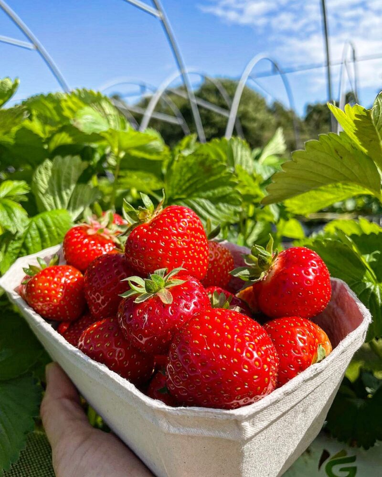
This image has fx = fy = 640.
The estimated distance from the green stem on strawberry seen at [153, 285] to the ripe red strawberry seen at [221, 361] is 4.2 centimeters.
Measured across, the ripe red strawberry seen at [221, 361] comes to 4.0 centimeters.
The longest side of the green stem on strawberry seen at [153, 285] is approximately 2.6 centimeters.
